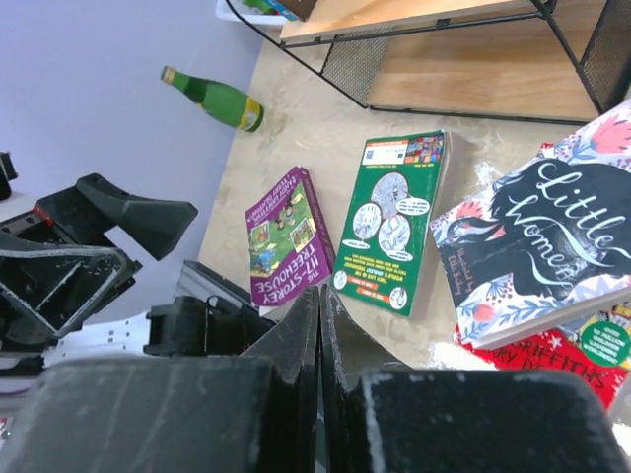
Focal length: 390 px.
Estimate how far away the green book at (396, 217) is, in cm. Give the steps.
Real span ≈ 19.3 cm
Opposite edges: (376, 305), (416, 135)
Span in the image = √((416 - 376)² + (305 - 135)²) = 175 px
Depth = focal length × real span / span in the image = 390 × 19.3 / 175 = 43.0 cm
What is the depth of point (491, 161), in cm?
39.2
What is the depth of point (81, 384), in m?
0.032
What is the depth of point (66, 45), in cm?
64.0
